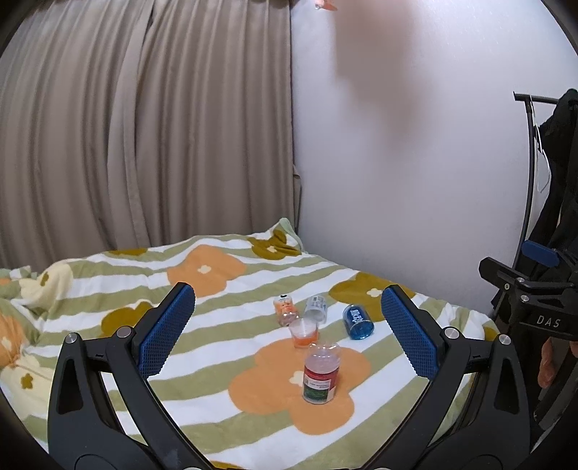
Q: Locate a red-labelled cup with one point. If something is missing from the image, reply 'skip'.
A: (320, 374)
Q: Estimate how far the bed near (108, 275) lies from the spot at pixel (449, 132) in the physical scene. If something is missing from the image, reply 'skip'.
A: 1370 mm
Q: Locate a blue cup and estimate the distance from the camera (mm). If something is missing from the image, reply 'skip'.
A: (358, 321), 516 mm
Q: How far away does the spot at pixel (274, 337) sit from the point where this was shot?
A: 548 mm
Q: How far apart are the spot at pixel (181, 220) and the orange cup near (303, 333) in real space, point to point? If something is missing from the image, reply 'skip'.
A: 1008 mm
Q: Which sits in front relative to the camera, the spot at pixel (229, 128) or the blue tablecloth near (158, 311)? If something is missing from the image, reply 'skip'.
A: skip
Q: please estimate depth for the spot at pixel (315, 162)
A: 1175 mm
